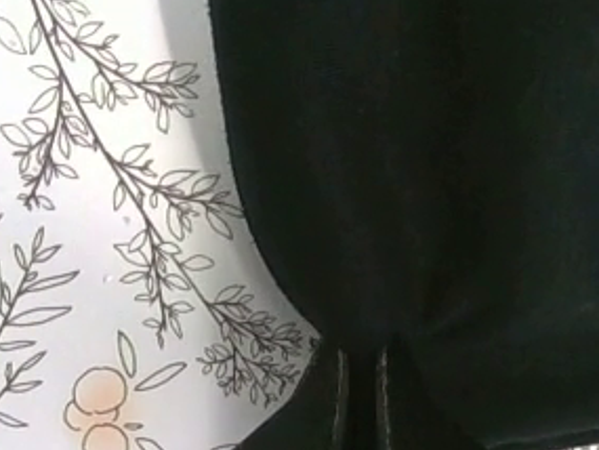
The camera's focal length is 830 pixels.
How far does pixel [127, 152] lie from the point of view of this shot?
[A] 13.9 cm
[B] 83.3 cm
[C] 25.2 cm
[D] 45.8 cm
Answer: [A] 13.9 cm
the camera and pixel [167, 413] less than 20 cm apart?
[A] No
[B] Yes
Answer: [B] Yes
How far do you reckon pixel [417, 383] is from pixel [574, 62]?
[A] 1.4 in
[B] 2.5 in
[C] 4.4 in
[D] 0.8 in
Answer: [B] 2.5 in
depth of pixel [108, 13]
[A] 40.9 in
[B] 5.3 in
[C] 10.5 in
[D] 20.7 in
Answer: [B] 5.3 in
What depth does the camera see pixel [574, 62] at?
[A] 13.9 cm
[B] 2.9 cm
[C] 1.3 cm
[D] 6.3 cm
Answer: [A] 13.9 cm
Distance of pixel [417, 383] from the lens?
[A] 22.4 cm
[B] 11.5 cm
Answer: [B] 11.5 cm
